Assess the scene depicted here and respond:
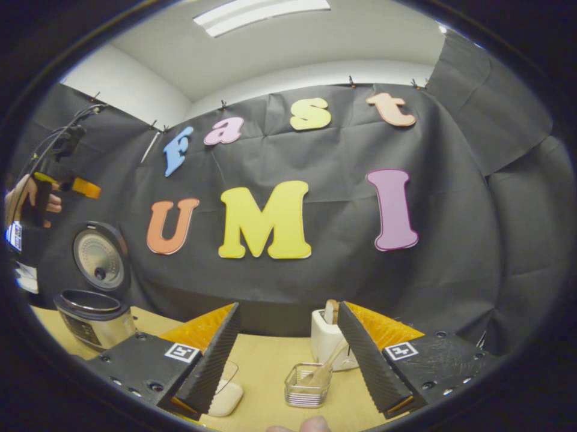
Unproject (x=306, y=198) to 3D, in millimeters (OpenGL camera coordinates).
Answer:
(68, 73, -714)

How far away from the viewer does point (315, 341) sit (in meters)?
0.415

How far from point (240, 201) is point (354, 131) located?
25.45 inches

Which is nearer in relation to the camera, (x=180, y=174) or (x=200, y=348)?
(x=200, y=348)

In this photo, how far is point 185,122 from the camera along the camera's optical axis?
109.7 cm

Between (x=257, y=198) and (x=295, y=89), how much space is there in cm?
96.4

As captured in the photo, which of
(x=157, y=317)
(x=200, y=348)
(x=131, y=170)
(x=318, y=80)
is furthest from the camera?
(x=318, y=80)

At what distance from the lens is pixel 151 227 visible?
30.44 inches

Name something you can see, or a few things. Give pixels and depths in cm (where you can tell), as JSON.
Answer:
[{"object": "white toaster", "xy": [327, 342], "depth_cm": 34.8}, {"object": "wooden spoon", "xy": [324, 369]}, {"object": "pale wooden desk", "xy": [264, 366], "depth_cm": 38.1}, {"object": "clear chopstick holder", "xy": [308, 385]}]

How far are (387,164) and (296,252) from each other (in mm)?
542

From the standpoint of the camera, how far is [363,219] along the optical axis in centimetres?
63.0

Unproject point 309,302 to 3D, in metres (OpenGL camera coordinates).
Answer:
(0.070, -0.334, -0.592)

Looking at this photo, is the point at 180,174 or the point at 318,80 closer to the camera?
the point at 180,174

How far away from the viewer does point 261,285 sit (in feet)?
2.086

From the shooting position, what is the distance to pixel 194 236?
2.450ft

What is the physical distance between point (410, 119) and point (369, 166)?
0.462 metres

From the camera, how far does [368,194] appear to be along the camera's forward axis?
25.99 inches

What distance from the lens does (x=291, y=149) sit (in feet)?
2.726
